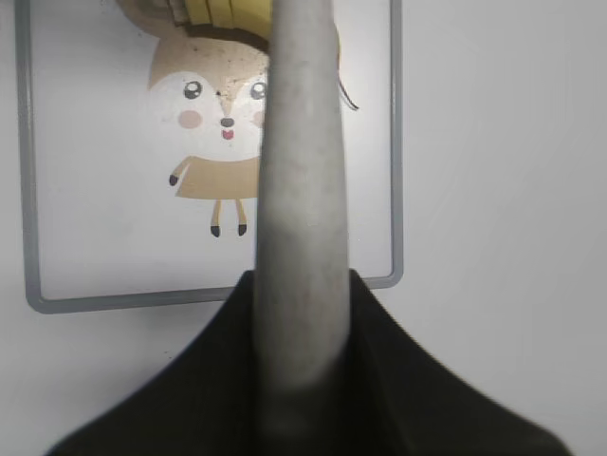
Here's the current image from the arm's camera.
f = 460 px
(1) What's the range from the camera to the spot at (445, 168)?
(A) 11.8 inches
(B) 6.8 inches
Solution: (A) 11.8 inches
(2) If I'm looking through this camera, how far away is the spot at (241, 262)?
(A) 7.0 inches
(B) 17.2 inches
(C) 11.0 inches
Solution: (C) 11.0 inches
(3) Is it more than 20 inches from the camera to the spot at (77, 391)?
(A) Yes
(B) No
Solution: (B) No
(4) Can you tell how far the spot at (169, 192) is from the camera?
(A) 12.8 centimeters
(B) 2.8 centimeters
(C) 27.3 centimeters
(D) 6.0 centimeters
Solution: (C) 27.3 centimeters
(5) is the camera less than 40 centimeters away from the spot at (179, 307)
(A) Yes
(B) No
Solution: (A) Yes
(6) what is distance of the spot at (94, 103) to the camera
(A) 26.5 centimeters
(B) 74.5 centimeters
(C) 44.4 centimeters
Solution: (A) 26.5 centimeters
